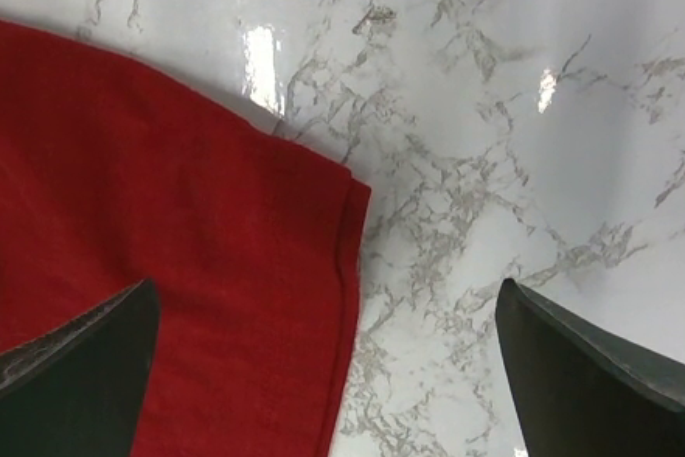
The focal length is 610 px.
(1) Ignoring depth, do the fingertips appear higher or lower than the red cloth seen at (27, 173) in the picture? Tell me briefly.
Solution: The fingertips are lower in the picture.
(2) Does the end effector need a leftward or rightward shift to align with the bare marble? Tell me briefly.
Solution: Pretty sure it's right.
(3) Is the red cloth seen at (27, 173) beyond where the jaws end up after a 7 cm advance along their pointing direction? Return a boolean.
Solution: false
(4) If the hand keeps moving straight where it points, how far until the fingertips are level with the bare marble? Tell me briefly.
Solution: About 6.4 cm along the axis.
